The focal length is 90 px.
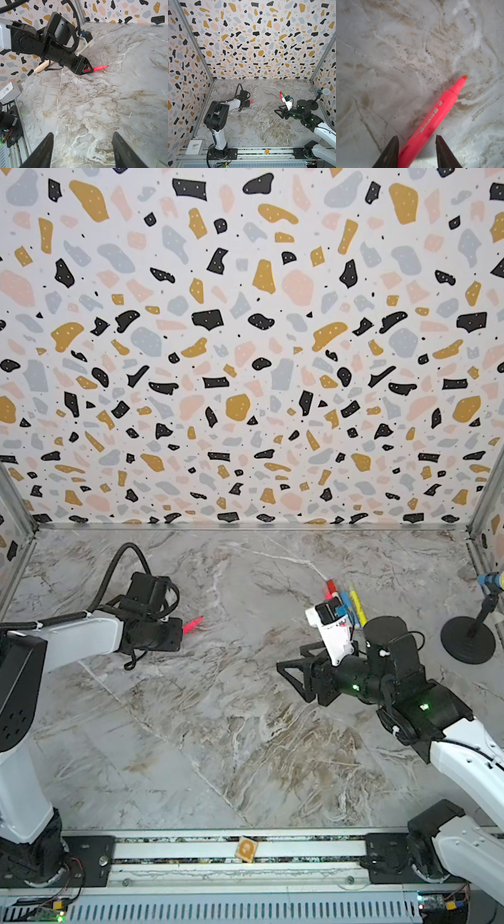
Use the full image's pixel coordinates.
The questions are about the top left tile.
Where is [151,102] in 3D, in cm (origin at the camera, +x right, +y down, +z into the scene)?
(19.5, 4.9, 27.4)

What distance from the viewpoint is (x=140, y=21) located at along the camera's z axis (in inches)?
19.88

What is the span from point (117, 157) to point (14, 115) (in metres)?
0.502

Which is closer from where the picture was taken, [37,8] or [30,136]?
[30,136]

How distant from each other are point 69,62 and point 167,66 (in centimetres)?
32.7

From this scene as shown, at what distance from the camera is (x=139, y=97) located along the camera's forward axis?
0.293 m

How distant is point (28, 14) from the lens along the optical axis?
563mm

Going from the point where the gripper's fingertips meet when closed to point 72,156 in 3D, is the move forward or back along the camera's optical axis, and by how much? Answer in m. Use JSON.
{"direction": "forward", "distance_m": 0.180}

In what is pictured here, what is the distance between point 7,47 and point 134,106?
1.231 feet

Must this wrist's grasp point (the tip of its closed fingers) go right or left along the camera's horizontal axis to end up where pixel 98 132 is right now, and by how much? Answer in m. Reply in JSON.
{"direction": "right", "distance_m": 0.042}

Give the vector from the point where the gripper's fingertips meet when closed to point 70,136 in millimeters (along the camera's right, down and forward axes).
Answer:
(-46, 109, 214)

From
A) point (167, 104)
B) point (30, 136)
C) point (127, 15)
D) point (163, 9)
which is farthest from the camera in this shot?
point (127, 15)

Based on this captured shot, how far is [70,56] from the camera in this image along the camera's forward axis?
0.325 m

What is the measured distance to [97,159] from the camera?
0.249 meters

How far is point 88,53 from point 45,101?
321 mm

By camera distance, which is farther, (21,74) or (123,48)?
(21,74)

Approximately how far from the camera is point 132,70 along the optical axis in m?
0.353

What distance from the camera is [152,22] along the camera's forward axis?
47.0cm

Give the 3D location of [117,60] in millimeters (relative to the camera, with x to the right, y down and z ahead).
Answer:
(145, -95, 407)

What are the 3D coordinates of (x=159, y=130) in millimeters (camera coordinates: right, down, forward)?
(186, 107, 233)

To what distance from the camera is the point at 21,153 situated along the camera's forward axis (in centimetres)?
34.3

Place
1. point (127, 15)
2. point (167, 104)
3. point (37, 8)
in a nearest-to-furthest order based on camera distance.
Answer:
point (167, 104) → point (127, 15) → point (37, 8)

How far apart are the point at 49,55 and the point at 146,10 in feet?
1.660

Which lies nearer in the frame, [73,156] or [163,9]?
[73,156]

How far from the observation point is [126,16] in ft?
1.768

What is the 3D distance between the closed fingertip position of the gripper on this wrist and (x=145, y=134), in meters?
0.222
